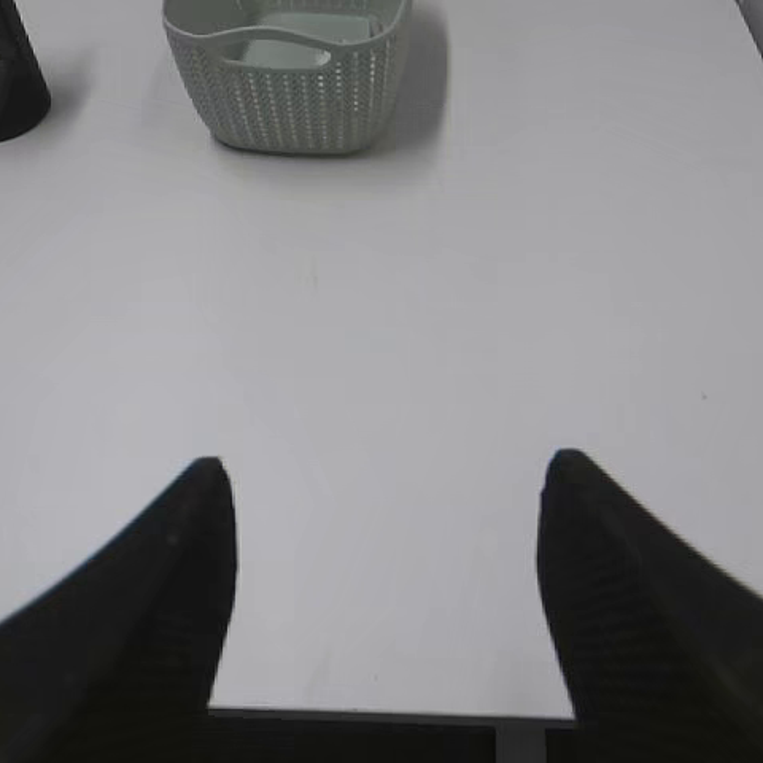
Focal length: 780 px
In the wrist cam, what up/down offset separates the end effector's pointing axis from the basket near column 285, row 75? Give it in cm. Roughly 3.1 centimeters up.
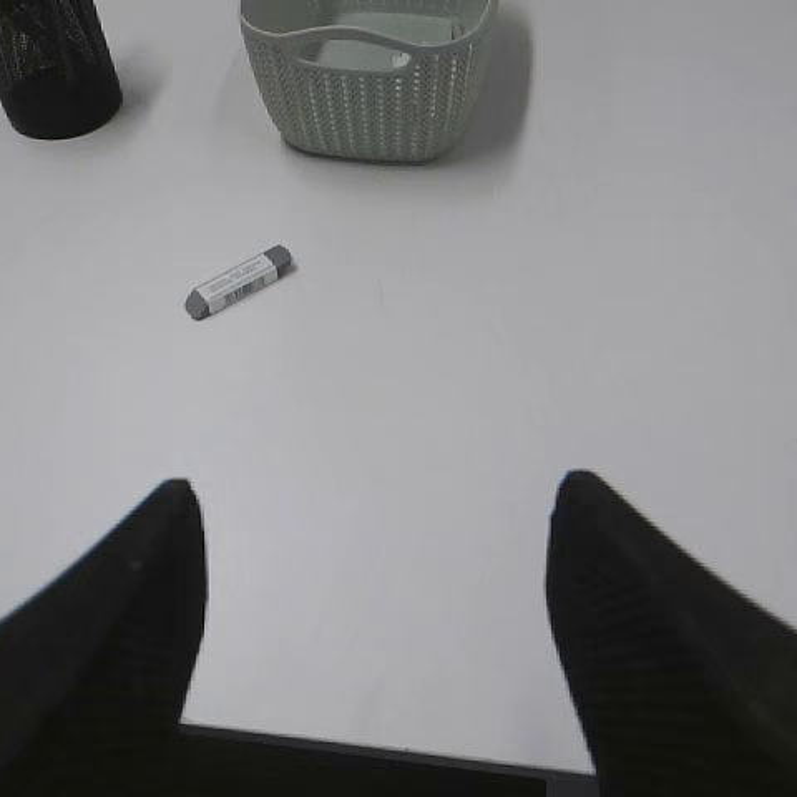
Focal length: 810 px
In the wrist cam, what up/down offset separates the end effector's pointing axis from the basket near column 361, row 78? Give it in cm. Roughly 3.1 centimeters up.
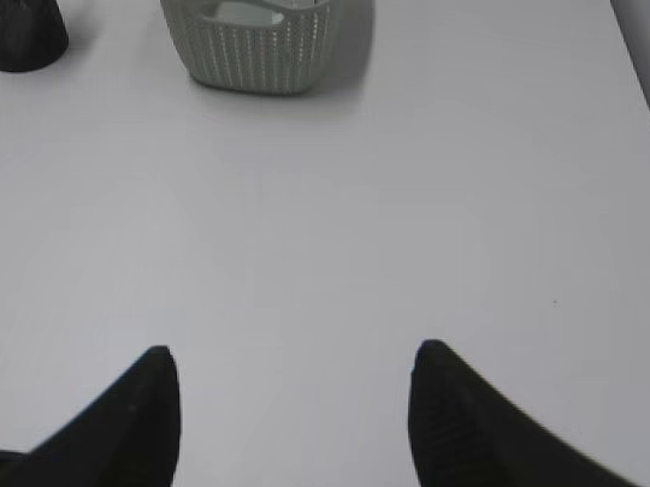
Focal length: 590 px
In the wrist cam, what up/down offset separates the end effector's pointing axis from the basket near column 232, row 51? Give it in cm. Roughly 3.4 centimeters up.
